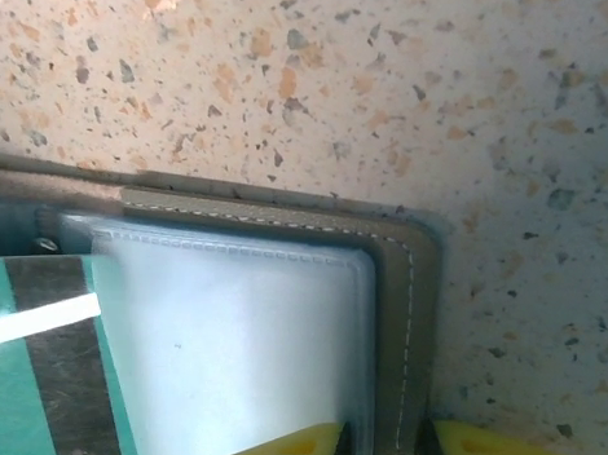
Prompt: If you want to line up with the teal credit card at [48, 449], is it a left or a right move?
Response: left

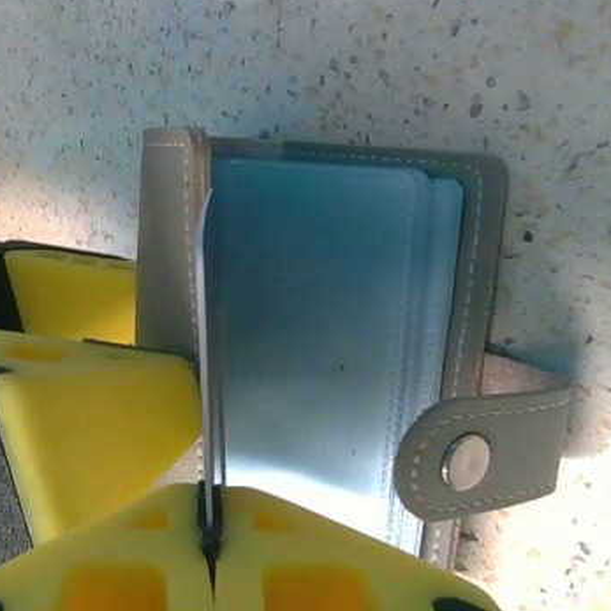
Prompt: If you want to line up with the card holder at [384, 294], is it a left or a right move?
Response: right

